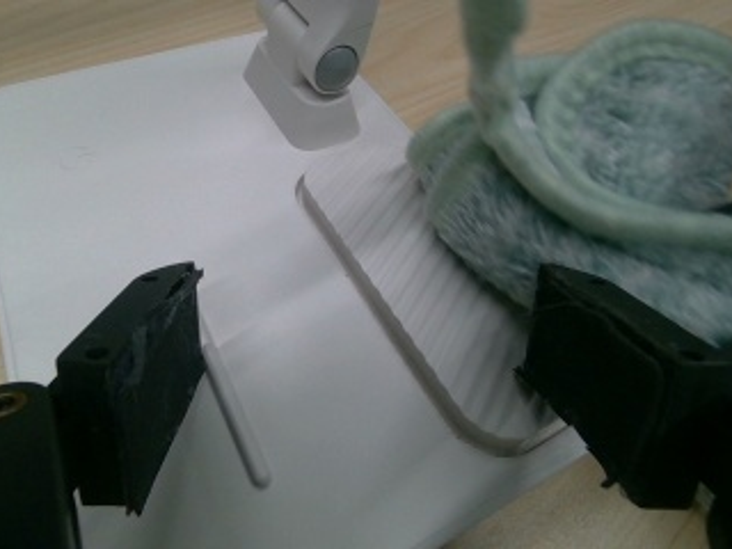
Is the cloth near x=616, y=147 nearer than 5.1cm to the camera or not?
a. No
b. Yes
a. No
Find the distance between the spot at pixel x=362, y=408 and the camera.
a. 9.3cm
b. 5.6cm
a. 9.3cm
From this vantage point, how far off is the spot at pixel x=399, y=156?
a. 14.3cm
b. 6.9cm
a. 14.3cm
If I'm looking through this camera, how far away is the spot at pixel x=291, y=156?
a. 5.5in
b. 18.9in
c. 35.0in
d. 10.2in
a. 5.5in
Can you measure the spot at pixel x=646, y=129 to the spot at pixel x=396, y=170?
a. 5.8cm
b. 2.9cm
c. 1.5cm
a. 5.8cm
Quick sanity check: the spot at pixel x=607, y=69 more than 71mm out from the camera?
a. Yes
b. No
a. Yes
